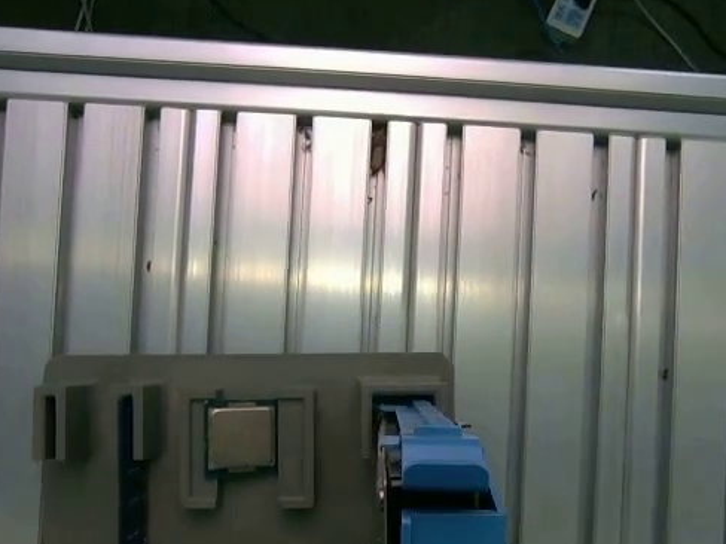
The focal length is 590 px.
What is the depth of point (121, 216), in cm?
30.9
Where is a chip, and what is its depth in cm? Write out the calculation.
Position in the image: (240, 437)
Edge pixels: (207, 436), (275, 436)
Size in the image = 275 - 207 = 68 px
Actual size ≈ 3.3 cm
Depth = focal length · actual size / size in the image = 590 · 3.3 / 68 = 28.6 cm
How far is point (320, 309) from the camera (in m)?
0.311
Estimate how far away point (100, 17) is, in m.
1.137
